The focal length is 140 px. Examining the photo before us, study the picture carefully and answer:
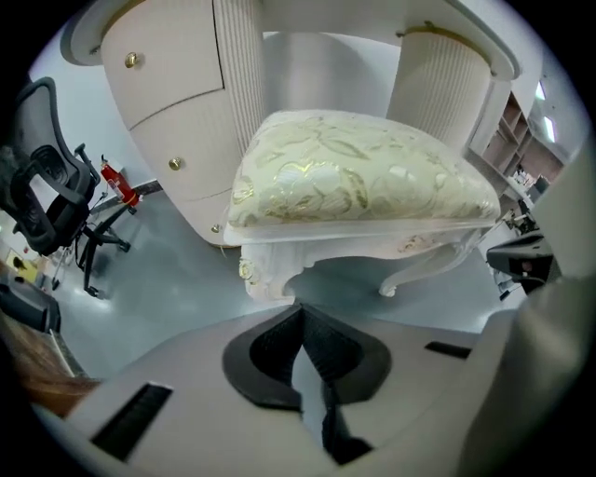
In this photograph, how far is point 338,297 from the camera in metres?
0.440

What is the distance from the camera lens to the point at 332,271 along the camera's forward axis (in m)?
0.484

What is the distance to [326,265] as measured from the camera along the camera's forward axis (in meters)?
0.494

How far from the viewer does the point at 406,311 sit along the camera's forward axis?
403 mm

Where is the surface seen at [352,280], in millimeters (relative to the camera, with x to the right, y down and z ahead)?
(189, 154, 465)

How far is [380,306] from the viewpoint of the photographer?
1.374ft

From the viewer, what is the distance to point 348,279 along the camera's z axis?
1.533 ft

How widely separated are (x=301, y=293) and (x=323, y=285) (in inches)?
3.16

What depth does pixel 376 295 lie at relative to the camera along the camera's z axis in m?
0.436

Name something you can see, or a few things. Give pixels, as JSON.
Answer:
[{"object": "black office chair", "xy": [42, 196]}, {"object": "red extinguisher", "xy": [115, 182]}, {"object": "stool", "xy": [354, 177]}]

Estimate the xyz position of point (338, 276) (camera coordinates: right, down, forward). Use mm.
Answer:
(140, 138, 475)

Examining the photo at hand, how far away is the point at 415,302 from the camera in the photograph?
41.5 cm
